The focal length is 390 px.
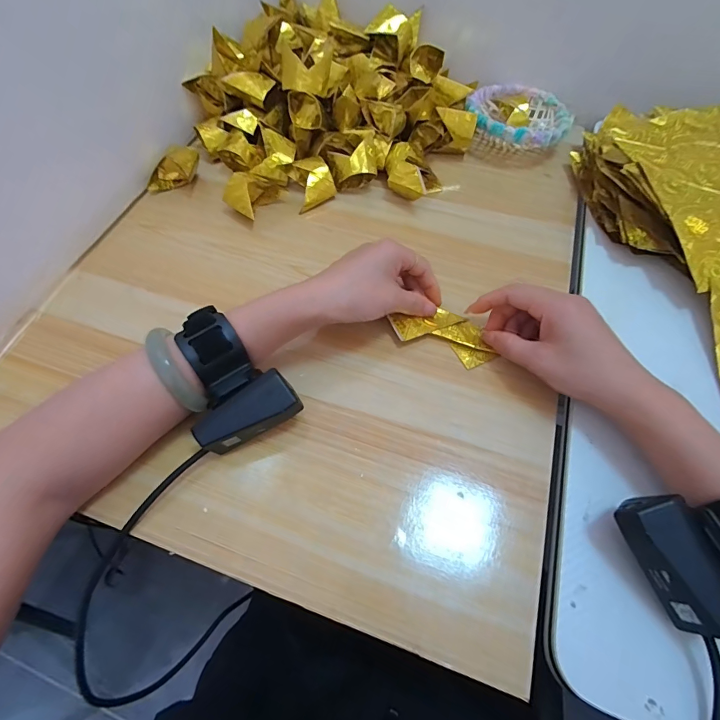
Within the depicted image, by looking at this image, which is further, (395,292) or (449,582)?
(395,292)

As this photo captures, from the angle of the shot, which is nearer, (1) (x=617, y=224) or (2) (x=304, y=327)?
(2) (x=304, y=327)

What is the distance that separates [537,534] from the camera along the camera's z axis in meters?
0.258

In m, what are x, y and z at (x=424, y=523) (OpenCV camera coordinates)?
(0.043, 0.110, 0.262)

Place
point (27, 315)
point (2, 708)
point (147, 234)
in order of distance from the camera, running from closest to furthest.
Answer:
point (27, 315) → point (147, 234) → point (2, 708)

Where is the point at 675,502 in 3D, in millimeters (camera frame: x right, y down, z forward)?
(176, 79, 219)

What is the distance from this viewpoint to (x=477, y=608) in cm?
23.8

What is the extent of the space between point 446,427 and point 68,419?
24.7 centimetres

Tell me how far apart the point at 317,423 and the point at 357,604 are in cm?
12.0

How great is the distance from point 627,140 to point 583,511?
359mm

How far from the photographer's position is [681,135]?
0.378 meters

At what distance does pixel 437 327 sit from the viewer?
33.4 cm

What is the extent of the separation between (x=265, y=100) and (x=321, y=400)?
34.3 centimetres

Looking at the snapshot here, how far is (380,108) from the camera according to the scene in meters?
0.432

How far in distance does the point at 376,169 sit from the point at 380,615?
0.400m

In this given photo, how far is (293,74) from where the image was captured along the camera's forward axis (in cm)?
42.3

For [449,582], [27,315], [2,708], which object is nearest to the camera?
[449,582]

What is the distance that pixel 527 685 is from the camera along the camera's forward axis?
8.59 inches

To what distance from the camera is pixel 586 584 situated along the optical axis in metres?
0.237

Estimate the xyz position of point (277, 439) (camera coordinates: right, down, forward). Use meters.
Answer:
(-0.061, 0.059, 0.291)

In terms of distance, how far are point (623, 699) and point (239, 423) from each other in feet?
0.879

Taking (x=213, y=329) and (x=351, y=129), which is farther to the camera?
(x=351, y=129)

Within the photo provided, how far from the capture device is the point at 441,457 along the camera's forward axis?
11.24 inches
